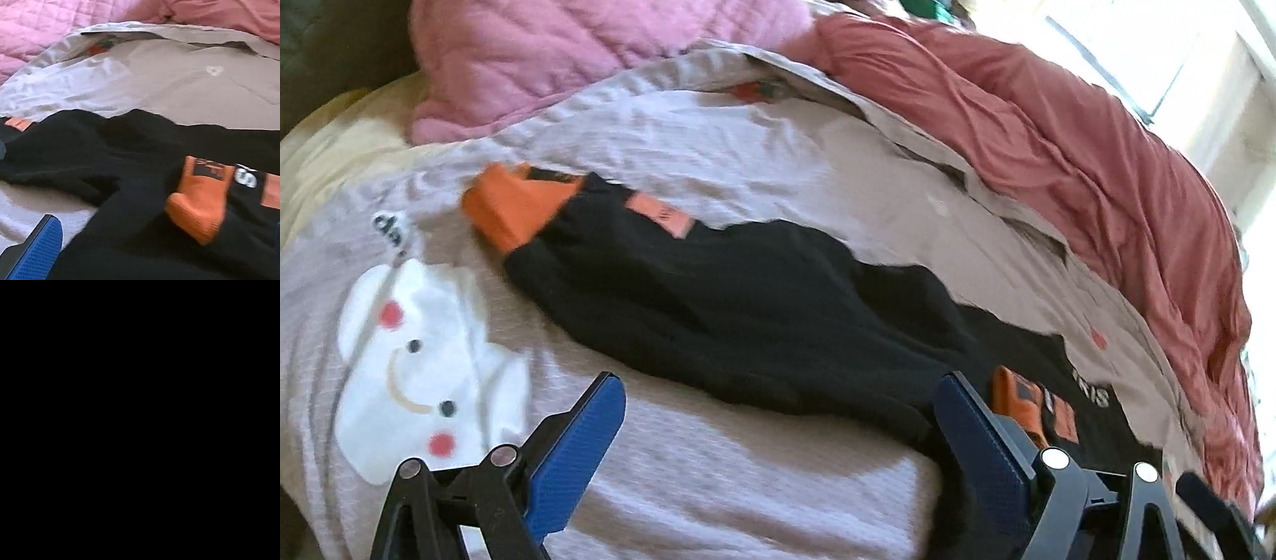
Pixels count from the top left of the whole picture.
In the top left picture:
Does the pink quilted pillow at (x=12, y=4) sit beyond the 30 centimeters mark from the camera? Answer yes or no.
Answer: yes
